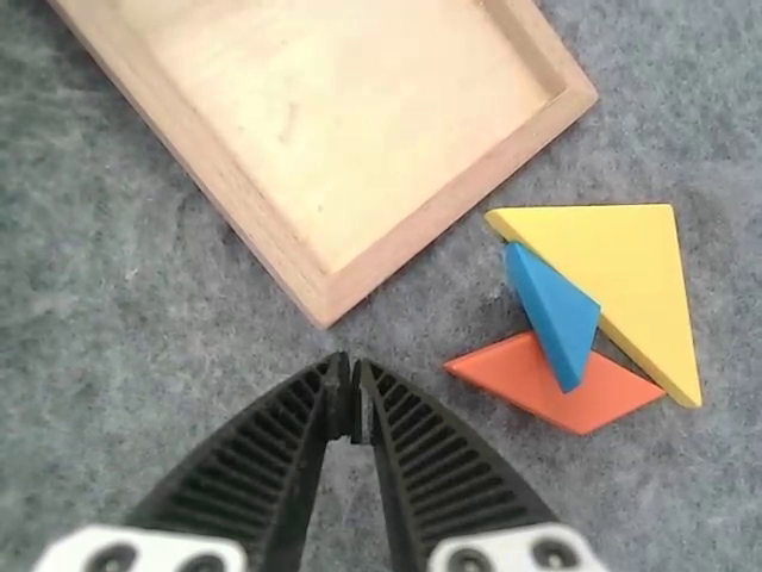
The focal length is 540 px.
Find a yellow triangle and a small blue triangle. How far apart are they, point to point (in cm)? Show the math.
Yellow triangle: pixel (624, 280), depth ≈ 17.4 cm
Small blue triangle: pixel (555, 316), depth ≈ 15.8 cm
Gap across the image ≈ 2.9 cm
Depth gap = 17.4 − 15.8 = 1.6 cm
Total distance = √(gap across the image² + depth gap²) = √(2.9² + 1.6²) = 3.3 cm
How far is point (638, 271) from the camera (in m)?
0.18
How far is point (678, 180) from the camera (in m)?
0.20
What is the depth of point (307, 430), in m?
0.10
